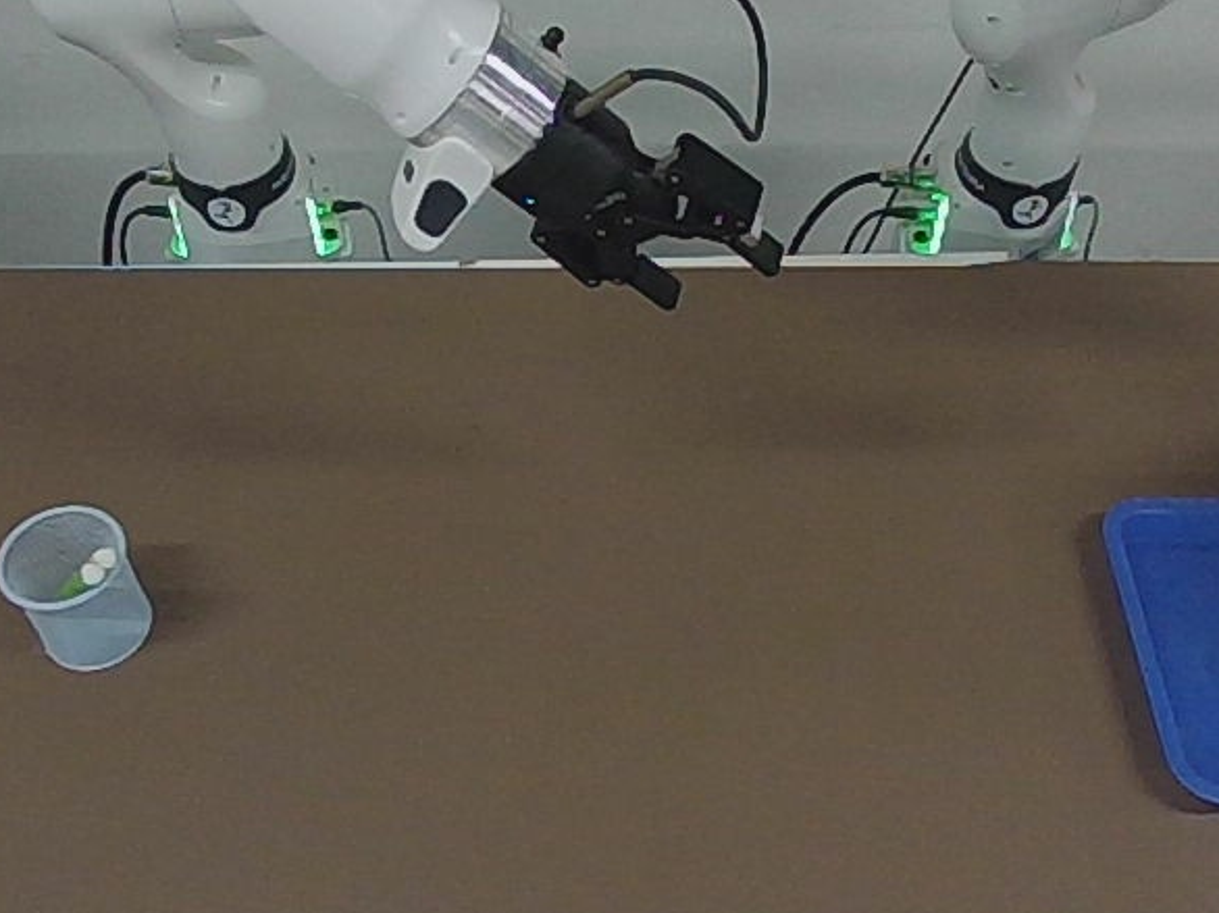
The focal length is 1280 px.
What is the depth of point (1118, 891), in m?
0.893
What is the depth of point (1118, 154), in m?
1.958
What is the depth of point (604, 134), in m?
0.697
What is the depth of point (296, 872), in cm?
89.3
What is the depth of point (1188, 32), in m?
1.787
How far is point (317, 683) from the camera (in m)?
0.976
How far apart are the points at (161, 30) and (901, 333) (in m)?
0.718
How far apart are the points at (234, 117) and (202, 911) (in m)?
0.739
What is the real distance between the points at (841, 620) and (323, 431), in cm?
47.7
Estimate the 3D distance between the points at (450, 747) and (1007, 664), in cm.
43.5
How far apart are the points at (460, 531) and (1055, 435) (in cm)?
52.8
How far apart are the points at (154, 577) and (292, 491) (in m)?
0.130
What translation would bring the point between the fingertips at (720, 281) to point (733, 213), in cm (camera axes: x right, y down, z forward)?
0.1, -2.2, -8.8
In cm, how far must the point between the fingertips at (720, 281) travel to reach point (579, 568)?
32.3
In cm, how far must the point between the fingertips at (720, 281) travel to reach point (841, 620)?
33.5
